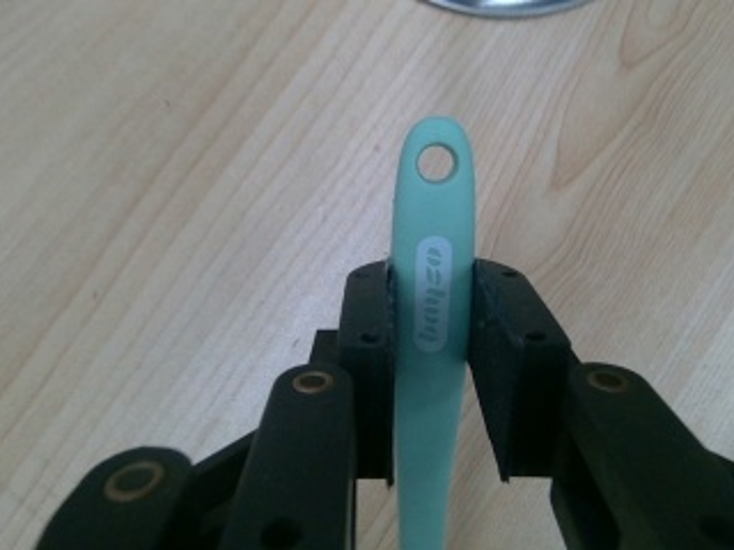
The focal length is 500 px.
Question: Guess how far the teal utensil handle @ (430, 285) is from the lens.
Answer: I'd say 0.104 m.

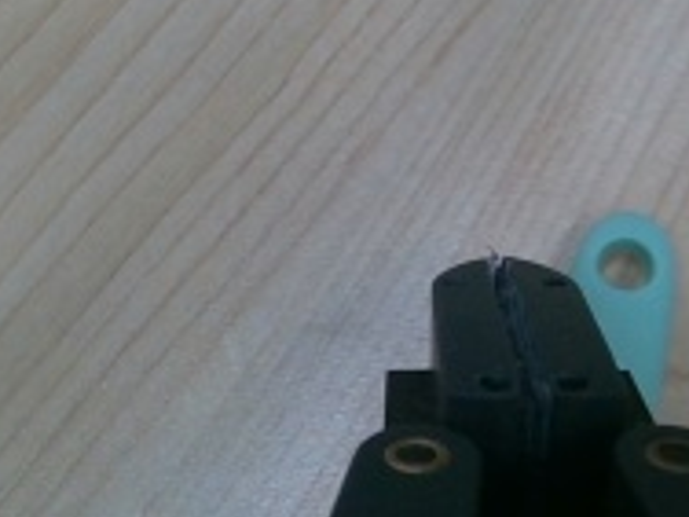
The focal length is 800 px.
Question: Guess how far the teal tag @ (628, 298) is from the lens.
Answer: I'd say 0.113 m.

